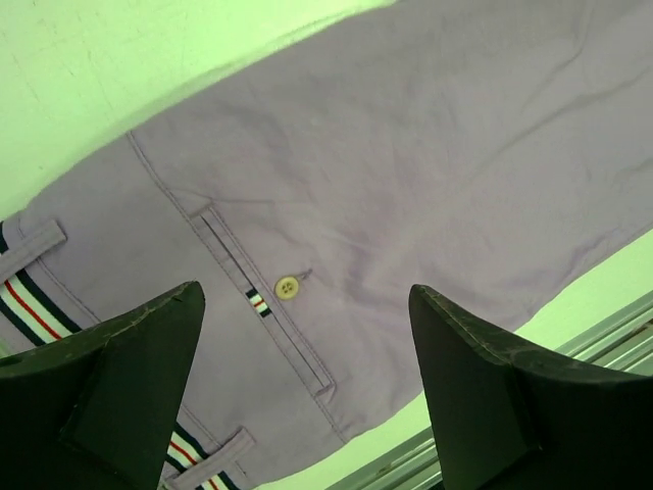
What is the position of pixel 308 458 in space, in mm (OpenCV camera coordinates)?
(-7, 155, 293)

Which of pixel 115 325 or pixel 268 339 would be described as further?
pixel 268 339

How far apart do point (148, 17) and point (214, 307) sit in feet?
0.52

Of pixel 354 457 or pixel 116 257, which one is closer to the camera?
pixel 116 257

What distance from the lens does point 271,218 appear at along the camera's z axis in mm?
233

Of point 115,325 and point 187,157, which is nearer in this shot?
point 115,325

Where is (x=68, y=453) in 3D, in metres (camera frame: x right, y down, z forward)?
(-0.046, 0.038, 0.073)

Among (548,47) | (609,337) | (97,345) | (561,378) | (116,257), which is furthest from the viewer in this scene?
(609,337)

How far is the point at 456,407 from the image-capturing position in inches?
3.91

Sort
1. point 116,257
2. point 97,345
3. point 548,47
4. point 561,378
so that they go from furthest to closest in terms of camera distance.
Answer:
point 548,47 > point 116,257 > point 97,345 > point 561,378

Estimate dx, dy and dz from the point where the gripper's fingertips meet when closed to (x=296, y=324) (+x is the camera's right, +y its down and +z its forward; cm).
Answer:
(-0.8, 3.0, 9.8)

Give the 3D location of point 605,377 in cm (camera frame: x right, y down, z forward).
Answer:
(4.4, 2.0, 6.1)

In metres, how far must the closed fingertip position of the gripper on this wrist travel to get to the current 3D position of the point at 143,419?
0.07

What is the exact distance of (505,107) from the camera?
258mm

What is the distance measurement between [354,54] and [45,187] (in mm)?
183

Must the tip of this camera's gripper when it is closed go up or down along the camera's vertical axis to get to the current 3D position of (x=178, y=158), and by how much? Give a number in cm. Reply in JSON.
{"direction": "up", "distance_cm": 6.4}

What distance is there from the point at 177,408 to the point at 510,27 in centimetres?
27.6

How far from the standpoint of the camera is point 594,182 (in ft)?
0.97

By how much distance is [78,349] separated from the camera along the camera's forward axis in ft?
0.28

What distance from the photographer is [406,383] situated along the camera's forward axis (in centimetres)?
29.5

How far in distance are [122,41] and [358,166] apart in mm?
142

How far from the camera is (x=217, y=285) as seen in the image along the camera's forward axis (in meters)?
0.23

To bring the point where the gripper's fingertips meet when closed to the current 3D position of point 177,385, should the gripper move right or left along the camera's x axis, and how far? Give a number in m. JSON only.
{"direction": "left", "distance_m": 0.039}

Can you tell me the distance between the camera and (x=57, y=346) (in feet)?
0.29

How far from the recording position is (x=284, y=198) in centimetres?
23.3

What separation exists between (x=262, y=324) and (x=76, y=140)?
142mm

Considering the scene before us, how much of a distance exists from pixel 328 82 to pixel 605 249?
259 millimetres
